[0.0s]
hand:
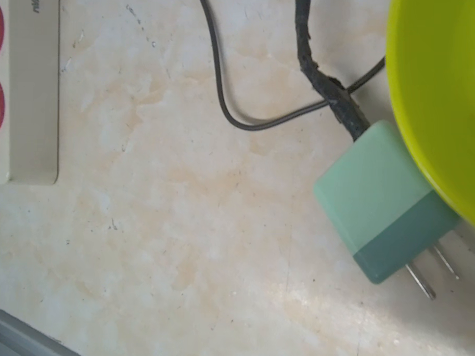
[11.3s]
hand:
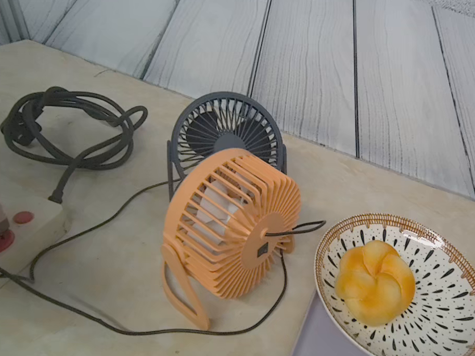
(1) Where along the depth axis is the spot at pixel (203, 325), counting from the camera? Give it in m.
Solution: 0.339m
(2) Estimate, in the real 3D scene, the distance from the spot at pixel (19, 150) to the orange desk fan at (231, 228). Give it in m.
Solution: 0.349m
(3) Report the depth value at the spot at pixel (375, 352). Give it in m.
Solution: 0.295m
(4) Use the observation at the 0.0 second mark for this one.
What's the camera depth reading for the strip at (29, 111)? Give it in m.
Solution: 0.279m
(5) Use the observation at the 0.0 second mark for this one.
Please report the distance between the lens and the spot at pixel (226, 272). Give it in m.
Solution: 0.198m
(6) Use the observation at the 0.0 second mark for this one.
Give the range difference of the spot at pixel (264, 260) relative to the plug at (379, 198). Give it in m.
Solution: 0.064m
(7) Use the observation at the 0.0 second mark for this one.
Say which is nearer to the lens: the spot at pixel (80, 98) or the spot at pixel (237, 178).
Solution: the spot at pixel (237, 178)
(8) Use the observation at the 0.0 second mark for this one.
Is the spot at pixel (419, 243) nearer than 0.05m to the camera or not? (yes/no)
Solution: no
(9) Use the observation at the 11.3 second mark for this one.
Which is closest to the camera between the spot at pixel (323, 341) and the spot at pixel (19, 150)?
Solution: the spot at pixel (323, 341)
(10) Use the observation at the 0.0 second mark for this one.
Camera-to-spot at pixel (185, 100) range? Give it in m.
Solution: 0.214m
